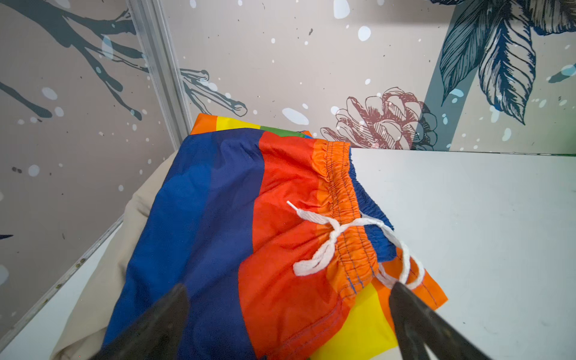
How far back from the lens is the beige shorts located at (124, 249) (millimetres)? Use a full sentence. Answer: The beige shorts located at (124, 249) is at a depth of 196 millimetres.
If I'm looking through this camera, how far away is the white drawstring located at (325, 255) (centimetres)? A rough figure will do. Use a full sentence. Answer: The estimated depth of the white drawstring located at (325, 255) from the camera is 16 centimetres.
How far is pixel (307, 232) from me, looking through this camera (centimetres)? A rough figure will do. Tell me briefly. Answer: The range from the camera to pixel (307, 232) is 17 centimetres.
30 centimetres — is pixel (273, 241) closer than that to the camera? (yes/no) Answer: Yes
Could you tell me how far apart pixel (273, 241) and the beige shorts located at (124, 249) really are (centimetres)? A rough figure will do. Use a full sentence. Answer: The direct distance between pixel (273, 241) and the beige shorts located at (124, 249) works out to 15 centimetres.
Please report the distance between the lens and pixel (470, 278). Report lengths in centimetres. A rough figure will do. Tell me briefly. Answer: Pixel (470, 278) lies at roughly 22 centimetres from the camera.
